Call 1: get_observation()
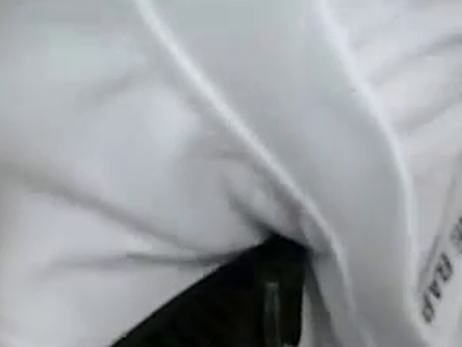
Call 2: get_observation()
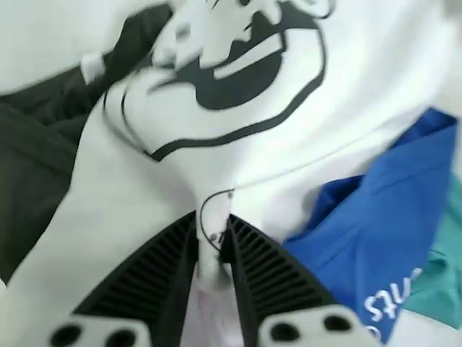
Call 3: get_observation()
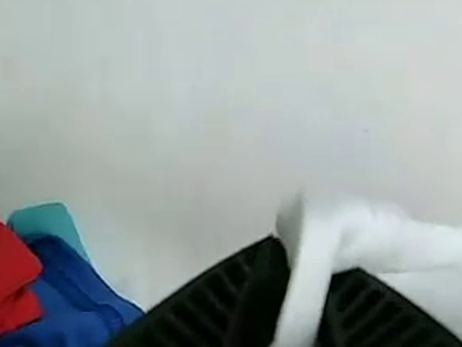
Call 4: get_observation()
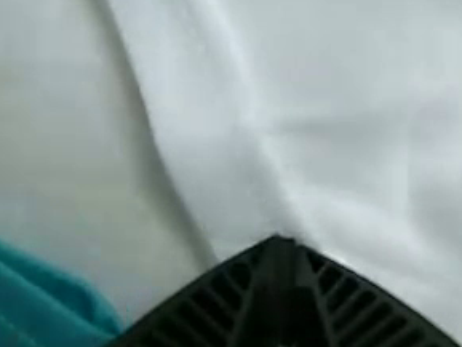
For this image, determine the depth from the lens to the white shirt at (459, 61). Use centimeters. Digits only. 11.6
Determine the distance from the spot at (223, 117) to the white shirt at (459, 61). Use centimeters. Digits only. 4.1
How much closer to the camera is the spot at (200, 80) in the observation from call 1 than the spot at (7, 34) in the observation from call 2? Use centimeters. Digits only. 10.3
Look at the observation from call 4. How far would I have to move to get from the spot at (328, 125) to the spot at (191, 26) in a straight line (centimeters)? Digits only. 2.8
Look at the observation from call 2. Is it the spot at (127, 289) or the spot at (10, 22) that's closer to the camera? spot at (127, 289)
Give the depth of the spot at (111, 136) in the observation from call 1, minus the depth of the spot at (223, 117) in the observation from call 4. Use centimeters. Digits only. 2.5
